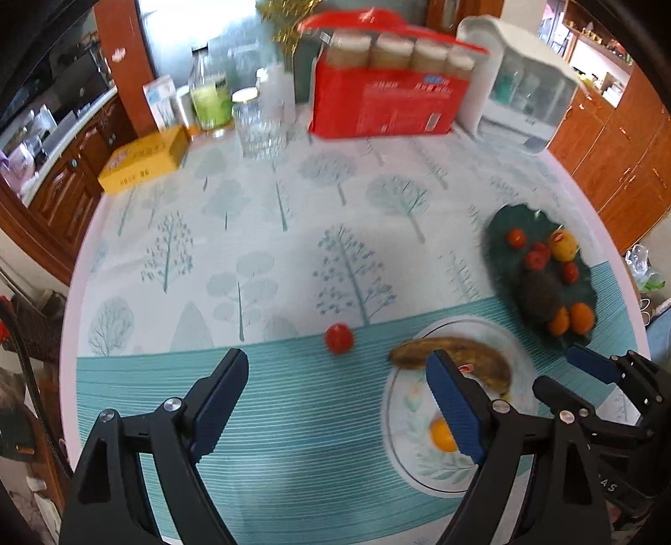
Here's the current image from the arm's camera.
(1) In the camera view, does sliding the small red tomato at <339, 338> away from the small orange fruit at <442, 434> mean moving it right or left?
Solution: left
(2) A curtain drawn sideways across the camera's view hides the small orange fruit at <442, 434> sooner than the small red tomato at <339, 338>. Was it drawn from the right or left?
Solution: right
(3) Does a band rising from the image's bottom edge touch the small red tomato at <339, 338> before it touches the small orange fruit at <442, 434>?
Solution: no
